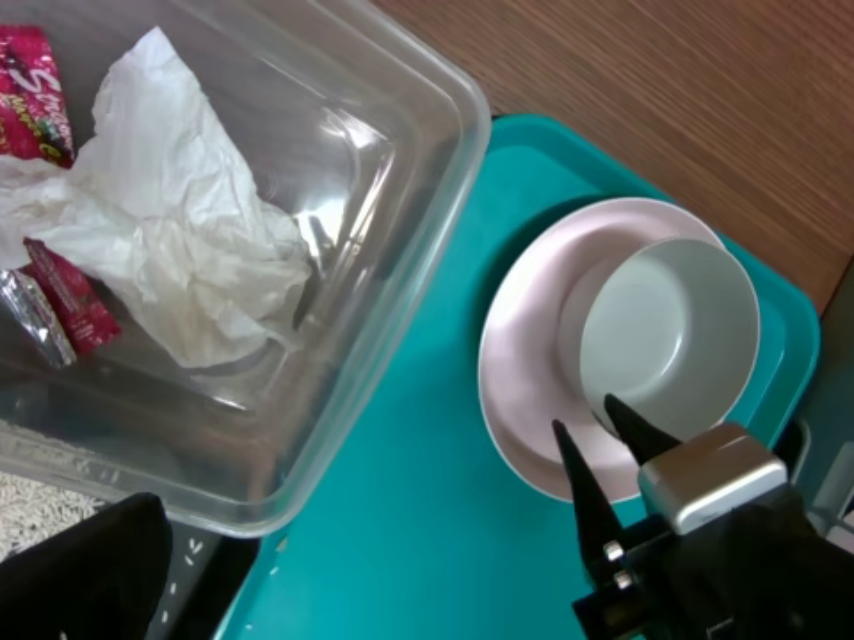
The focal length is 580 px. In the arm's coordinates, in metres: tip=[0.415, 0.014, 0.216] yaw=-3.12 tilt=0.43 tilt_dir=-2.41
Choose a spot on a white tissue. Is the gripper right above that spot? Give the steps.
White tissue: at (152, 214)
Spot straight below the gripper: (305, 312)
Error right in the picture ≈ -0.065 m
Error up in the picture ≈ 0.050 m
Picture right, in the arm's axes = (cos(yaw), sin(yaw)) = (cos(-3.12), sin(-3.12)) = (-1.000, -0.022)
Picture up, in the arm's axes = (-sin(yaw), cos(yaw)) = (0.022, -1.000)
Move = error right × picture right + error up × picture up = -0.065 × (-1.000, -0.022) + 0.050 × (0.022, -1.000) = (0.066, -0.049) m
New position = tip + move = (0.415, 0.014) + (0.066, -0.049) = (0.481, -0.035) m
Distance to move = √(0.066² + (-0.049)²) = 0.082 m
Lined up (within 0.02 m)? 0.082 ≥ 0.02, so no
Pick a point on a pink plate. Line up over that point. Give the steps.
Pink plate: at (527, 397)
Spot straight below the gripper: (305, 312)
Error right in the picture ≈ 0.126 m
Error up in the picture ≈ -0.055 m
Picture right, in the arm's axes = (cos(yaw), sin(yaw)) = (cos(-3.12), sin(-3.12)) = (-1.000, -0.022)
Picture up, in the arm's axes = (-sin(yaw), cos(yaw)) = (0.022, -1.000)
Move = error right × picture right + error up × picture up = 0.126 × (-1.000, -0.022) + (-0.055) × (0.022, -1.000) = (-0.127, 0.052) m
New position = tip + move = (0.415, 0.014) + (-0.127, 0.052) = (0.288, 0.066) m
Distance to move = √((-0.127)² + 0.052²) = 0.137 m
Already lined up (within 0.02 m)? 0.137 ≥ 0.02, so no
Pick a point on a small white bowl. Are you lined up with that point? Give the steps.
Small white bowl: at (657, 328)
Spot straight below the gripper: (305, 312)
Error right in the picture ≈ 0.216 m
Error up in the picture ≈ -0.018 m
Picture right, in the arm's axes = (cos(yaw), sin(yaw)) = (cos(-3.12), sin(-3.12)) = (-1.000, -0.022)
Picture up, in the arm's axes = (-sin(yaw), cos(yaw)) = (0.022, -1.000)
Move = error right × picture right + error up × picture up = 0.216 × (-1.000, -0.022) + (-0.018) × (0.022, -1.000) = (-0.216, 0.013) m
New position = tip + move = (0.415, 0.014) + (-0.216, 0.013) = (0.199, 0.027) m
Distance to move = √((-0.216)² + 0.013²) = 0.216 m
Lined up (within 0.02 m)? 0.216 ≥ 0.02, so no
